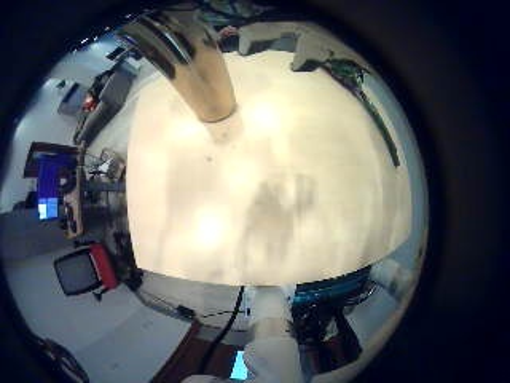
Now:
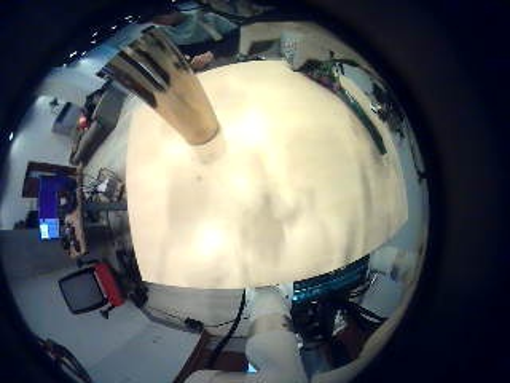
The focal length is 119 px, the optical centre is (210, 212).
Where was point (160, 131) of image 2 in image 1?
[169, 109]
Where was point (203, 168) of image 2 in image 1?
[214, 148]
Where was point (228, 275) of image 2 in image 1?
[229, 269]
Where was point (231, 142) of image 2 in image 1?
[247, 126]
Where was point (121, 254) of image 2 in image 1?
[119, 236]
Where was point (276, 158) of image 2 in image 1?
[294, 149]
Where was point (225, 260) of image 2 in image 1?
[228, 252]
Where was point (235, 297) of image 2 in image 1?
[231, 288]
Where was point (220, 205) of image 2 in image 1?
[229, 191]
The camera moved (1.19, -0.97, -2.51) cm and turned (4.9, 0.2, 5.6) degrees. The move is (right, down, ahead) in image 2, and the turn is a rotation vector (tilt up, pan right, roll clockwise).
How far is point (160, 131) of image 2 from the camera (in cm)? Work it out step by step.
In image 1: (169, 109)
Lens distortion: too large to triangulate
Estimated depth ≈ 34.2 cm
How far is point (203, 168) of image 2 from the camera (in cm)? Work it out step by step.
In image 1: (214, 148)
Lens distortion: small
Corrected for the turn = (214, 148) rotated by (-4.9, -0.2, -5.6) degrees = (208, 161)
Shift in y = 161 - 168 = -7 px, too small to triangulate
Estimated depth ≈ 29.4 cm
